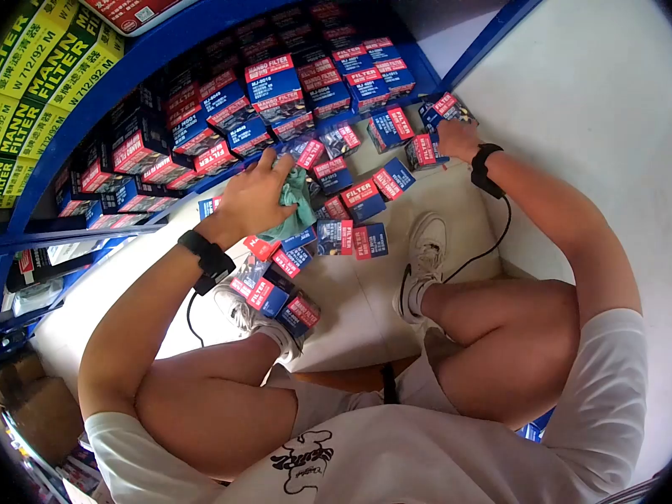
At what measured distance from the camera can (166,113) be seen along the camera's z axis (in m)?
0.362

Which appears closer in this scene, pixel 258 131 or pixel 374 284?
pixel 258 131

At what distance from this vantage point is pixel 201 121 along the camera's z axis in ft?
1.198

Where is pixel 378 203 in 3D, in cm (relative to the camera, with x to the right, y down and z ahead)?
(9.5, -10.6, 56.2)

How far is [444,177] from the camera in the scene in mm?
703

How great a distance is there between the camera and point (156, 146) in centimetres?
37.5

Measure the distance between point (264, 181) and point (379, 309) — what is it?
1.580 ft

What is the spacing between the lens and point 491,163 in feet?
1.051

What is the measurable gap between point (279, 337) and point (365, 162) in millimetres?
484

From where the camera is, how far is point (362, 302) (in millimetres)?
682

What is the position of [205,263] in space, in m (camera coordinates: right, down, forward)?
(-0.160, 0.016, 0.289)

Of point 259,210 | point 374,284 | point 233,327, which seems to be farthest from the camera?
point 374,284

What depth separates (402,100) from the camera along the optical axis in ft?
1.697

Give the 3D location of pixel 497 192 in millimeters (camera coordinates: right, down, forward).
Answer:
(268, -96, 360)

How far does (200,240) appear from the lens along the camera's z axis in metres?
0.279

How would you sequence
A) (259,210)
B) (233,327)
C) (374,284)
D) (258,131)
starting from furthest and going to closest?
1. (374,284)
2. (233,327)
3. (258,131)
4. (259,210)

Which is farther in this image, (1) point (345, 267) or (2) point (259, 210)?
(1) point (345, 267)

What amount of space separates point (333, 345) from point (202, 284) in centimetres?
47.1

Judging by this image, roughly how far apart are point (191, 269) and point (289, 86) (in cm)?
29.0

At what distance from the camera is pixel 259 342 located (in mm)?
495

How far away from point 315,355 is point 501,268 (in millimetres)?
607

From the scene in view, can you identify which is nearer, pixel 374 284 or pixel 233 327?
pixel 233 327

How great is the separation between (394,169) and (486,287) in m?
0.324
